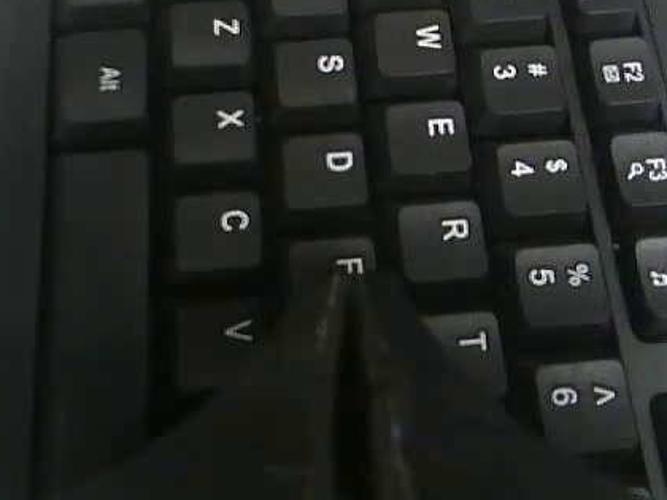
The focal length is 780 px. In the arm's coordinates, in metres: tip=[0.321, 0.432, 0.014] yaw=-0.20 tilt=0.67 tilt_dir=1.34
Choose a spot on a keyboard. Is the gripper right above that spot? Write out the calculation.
Keyboard: at (293, 40)
Where the gripper would land: (345, 373)
Offset right in the picture ≈ -0.010 m
Offset up in the picture ≈ 0.061 m
Picture right, in the arm's axes = (cos(yaw), sin(yaw)) = (cos(-0.20), sin(-0.20)) = (0.980, -0.199)
Picture up, in the arm's axes = (-sin(yaw), cos(yaw)) = (0.199, 0.980)
Move = offset right × picture right + offset up × picture up = -0.010 × (0.980, -0.199) + 0.061 × (0.199, 0.980) = (0.002, 0.062) m
Target = tip + move = (0.321, 0.432) + (0.002, 0.062) = (0.323, 0.494) m
Distance to move = √(0.002² + 0.062²) = 0.062 m
Lined up (within 0.02 m)? 0.062 ≥ 0.02, so no
